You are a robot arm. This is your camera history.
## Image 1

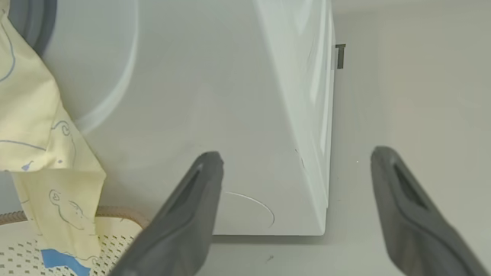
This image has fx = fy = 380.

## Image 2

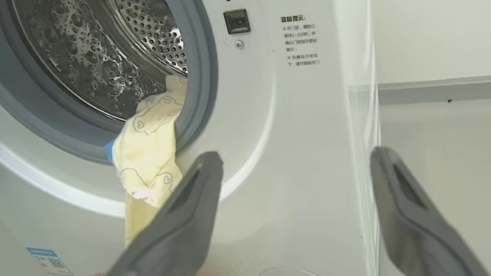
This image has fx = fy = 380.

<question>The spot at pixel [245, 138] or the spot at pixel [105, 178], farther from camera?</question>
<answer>the spot at pixel [105, 178]</answer>
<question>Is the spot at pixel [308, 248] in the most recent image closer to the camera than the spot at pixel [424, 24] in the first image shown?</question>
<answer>yep</answer>
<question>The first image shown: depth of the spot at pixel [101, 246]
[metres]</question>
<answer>0.511m</answer>
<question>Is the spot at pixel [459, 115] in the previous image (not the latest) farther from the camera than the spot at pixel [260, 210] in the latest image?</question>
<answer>yep</answer>
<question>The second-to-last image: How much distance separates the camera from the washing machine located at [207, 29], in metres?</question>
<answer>0.258m</answer>
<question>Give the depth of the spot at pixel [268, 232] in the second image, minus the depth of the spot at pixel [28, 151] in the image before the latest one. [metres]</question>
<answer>0.148m</answer>
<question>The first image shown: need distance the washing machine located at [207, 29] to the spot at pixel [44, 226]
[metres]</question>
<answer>0.334m</answer>
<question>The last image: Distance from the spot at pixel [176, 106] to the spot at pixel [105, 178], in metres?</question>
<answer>0.161m</answer>
